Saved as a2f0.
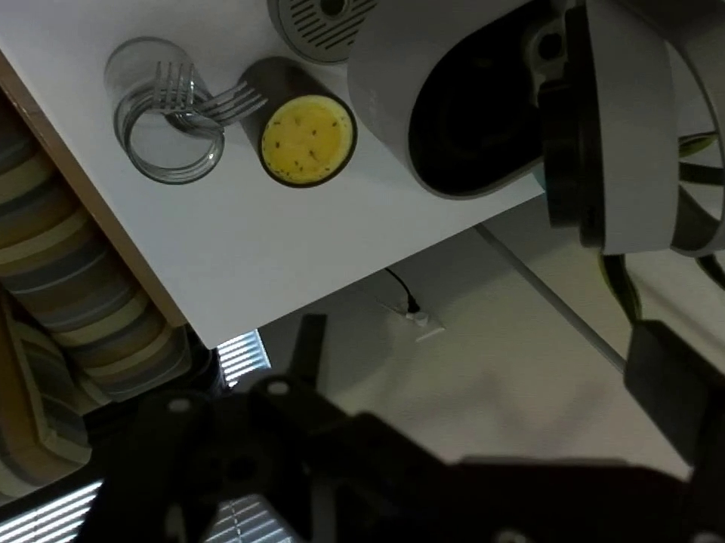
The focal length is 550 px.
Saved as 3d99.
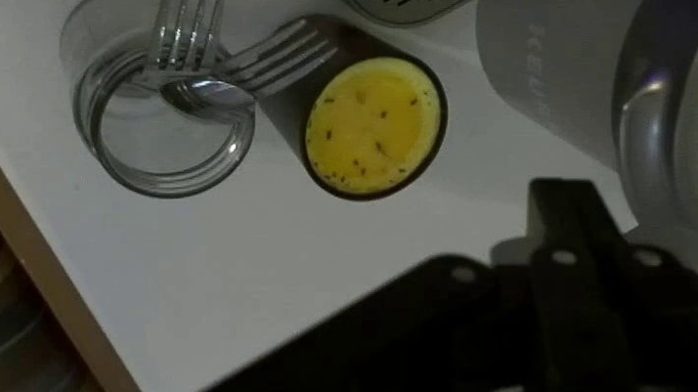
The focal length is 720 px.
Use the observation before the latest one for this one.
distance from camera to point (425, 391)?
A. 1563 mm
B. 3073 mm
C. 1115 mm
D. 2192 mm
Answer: C
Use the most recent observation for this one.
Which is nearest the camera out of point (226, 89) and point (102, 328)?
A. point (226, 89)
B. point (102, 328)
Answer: A
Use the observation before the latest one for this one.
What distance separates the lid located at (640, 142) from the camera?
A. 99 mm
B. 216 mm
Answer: B
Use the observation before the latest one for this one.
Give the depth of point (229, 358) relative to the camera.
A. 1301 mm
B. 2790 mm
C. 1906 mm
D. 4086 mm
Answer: A
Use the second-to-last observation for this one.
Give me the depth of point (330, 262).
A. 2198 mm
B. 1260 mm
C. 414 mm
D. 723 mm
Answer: D
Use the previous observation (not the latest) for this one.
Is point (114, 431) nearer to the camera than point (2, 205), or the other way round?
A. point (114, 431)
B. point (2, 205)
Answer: B
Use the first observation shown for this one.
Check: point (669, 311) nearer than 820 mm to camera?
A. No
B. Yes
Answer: A
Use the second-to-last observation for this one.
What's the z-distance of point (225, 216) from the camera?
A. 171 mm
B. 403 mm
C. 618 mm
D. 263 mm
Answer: C
